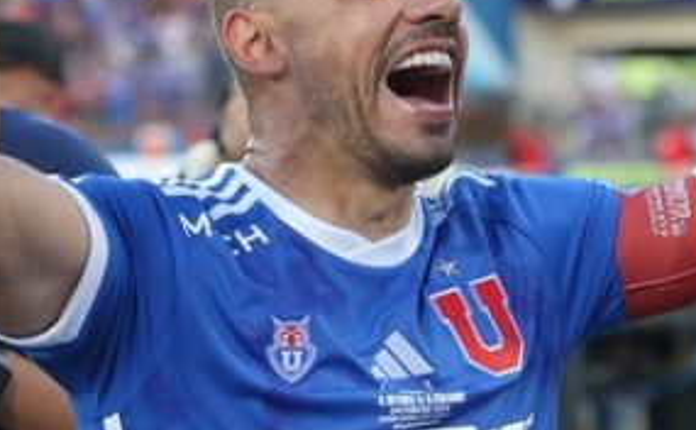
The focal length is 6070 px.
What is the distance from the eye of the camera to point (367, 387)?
7.59 m

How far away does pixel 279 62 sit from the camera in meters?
8.16

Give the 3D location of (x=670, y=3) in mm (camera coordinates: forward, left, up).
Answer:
(76291, -4053, 2656)

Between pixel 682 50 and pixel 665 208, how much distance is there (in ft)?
229

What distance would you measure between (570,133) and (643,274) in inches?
2039

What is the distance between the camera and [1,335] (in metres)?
7.51

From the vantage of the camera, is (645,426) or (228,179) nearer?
(228,179)

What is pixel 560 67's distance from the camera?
256ft

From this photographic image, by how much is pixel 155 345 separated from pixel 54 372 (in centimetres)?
14

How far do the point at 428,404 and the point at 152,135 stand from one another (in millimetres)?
40031

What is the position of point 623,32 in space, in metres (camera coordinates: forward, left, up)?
(77.29, -3.51, 2.32)

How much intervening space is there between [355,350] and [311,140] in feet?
1.70

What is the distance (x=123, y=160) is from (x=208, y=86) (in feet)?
94.4

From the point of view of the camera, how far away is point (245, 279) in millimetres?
7716

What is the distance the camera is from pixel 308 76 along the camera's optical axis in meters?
8.08

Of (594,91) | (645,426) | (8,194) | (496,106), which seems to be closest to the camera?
(8,194)

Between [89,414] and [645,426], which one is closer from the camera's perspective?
[89,414]

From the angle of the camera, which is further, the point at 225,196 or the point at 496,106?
the point at 496,106

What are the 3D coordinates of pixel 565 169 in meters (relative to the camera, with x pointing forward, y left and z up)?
(34.84, -1.25, 0.26)

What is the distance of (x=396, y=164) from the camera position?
7.95 meters

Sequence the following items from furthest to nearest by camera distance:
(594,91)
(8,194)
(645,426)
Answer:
(594,91) > (645,426) > (8,194)

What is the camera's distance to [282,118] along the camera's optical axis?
8.16m

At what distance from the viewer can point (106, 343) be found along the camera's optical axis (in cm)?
763
